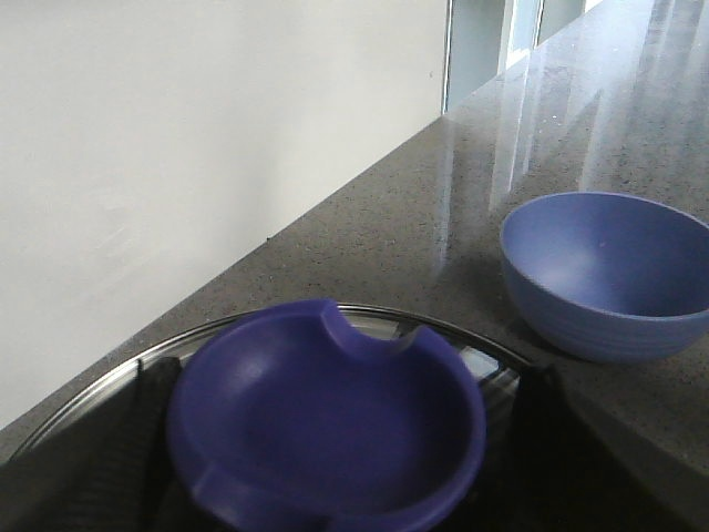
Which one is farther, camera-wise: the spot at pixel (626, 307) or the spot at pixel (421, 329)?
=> The spot at pixel (626, 307).
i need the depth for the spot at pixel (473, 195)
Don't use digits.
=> Fifty-six centimetres.
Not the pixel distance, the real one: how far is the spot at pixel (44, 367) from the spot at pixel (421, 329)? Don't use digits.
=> Thirty-three centimetres.
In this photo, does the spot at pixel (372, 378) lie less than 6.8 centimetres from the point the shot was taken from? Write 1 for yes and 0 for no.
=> 0
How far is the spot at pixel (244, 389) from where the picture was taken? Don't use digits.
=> Ten centimetres.
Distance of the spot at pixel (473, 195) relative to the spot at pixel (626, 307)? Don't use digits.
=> Twenty centimetres.
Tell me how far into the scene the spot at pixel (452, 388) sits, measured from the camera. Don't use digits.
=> Ten centimetres.
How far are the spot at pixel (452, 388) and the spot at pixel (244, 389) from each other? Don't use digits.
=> Four centimetres.
